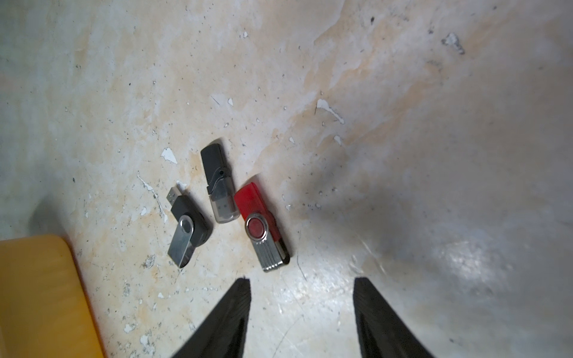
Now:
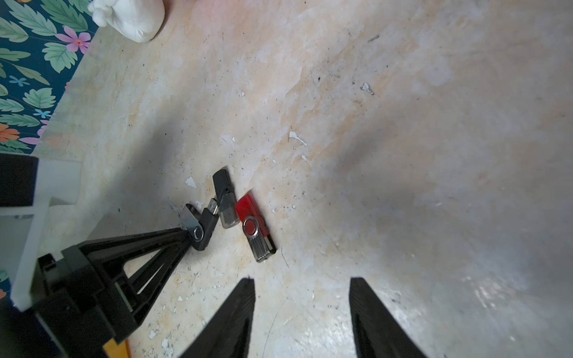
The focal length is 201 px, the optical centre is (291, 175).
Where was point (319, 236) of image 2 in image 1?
[352, 248]
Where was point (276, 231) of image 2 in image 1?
[290, 233]
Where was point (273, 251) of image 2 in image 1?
[286, 261]
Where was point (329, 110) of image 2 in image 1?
[385, 72]
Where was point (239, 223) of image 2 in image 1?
[239, 218]
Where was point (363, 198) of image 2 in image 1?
[425, 207]
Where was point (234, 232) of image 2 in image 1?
[232, 228]
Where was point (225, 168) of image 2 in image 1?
[218, 142]
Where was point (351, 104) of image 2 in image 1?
[422, 66]
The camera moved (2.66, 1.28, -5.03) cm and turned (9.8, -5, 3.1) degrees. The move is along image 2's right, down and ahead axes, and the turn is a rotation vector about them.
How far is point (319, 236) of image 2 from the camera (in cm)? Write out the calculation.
In image 1: (352, 248)
Lens distortion: small
Corrected for the turn = (352, 248) rotated by (-9.8, 5, -3.1) degrees = (383, 289)
Shift in x = 383 − 319 = 64 px
Pixels from centre = 383 − 291 = 92 px
Depth = (focal length × move right − pixels from centre × move ahead) / shift = (201 × 2.66 − 92 × (-5.03)) / 64 = (534.66 − (-462.76)) / 64 = 997.42 / 64 = 15.6 cm
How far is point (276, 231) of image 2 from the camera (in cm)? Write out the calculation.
In image 1: (290, 233)
Lens distortion: small
Corrected for the turn = (290, 233) rotated by (-9.8, 5, -3.1) degrees = (312, 272)
Shift in y = 272 − 231 = 41 px
Pixels from centre = 272 − 175 = 97 px
Depth = (focal length × move down − pixels from centre × move ahead) / shift = (201 × 1.28 − 97 × (-5.03)) / 41 = (257.28 − (-487.91)) / 41 = 745.19 / 41 = 18.2 cm
